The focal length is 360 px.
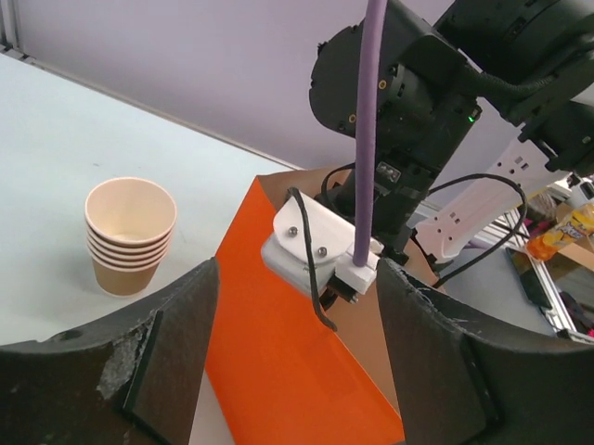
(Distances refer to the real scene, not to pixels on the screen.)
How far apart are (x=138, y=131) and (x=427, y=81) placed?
1.898 ft

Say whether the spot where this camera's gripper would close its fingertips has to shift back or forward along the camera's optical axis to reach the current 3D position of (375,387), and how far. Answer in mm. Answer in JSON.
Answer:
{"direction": "forward", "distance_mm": 77}

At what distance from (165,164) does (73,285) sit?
260 millimetres

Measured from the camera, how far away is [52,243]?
1.500 ft

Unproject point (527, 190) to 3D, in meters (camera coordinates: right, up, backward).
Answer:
(0.271, 0.042, -0.429)

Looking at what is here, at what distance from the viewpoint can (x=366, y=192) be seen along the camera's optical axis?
0.150 metres

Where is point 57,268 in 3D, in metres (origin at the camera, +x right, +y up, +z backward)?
(-0.298, -0.053, -0.440)

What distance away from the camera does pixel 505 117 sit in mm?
210

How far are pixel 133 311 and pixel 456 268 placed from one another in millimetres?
752

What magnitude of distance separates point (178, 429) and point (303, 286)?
10.8 cm

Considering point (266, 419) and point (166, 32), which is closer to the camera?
point (266, 419)

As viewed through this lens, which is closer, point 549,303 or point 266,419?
point 266,419

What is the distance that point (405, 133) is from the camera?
217mm

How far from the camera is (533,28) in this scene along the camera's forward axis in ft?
0.617

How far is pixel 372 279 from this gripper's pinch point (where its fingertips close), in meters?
0.052

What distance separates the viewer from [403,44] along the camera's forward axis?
0.172 m

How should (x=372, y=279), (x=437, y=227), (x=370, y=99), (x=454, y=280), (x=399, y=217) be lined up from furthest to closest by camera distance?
(x=454, y=280)
(x=437, y=227)
(x=399, y=217)
(x=372, y=279)
(x=370, y=99)

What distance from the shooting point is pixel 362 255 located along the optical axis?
0.174 meters

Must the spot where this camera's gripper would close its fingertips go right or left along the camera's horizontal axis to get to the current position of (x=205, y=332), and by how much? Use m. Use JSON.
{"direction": "left", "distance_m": 0.032}

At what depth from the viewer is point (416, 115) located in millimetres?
206

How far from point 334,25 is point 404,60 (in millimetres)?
530

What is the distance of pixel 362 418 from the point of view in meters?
0.238

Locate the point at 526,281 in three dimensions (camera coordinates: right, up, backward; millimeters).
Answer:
(550, -136, -873)

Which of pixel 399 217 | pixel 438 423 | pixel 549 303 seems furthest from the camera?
pixel 549 303

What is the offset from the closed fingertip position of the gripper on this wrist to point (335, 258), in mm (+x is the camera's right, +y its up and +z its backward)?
(21, 0, -45)

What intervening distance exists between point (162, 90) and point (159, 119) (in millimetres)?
86
